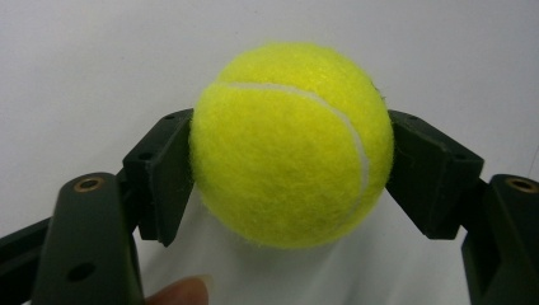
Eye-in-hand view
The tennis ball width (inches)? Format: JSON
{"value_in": 2.6}
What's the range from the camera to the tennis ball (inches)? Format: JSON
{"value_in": 3.0}
